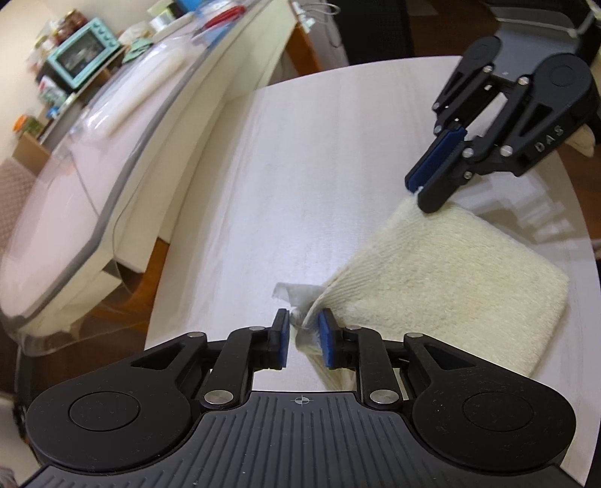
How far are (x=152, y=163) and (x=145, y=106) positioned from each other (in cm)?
11.9

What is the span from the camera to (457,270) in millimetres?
160

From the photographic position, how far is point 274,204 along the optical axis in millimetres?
250

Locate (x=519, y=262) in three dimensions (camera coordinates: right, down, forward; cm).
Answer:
(14.3, 1.0, 14.2)

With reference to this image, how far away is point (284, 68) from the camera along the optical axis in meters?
0.844

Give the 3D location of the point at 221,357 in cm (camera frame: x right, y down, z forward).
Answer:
(-2.6, 3.5, 8.3)

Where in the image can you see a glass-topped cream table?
(94, 158)

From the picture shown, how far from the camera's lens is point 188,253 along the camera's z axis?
0.266 m

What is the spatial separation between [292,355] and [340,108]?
0.247 m

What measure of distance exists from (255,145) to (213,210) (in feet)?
0.288

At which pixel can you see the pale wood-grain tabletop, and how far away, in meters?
[300, 169], 0.257 meters

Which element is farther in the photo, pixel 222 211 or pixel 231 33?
pixel 231 33

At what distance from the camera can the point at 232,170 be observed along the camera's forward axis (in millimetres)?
294

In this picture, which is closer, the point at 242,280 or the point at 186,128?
the point at 242,280

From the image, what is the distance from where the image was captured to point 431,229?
173 mm

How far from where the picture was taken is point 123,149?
24.4cm

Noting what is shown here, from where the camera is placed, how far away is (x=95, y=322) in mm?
244

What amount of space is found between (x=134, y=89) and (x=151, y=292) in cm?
26.5

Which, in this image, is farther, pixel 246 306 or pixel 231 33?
pixel 231 33
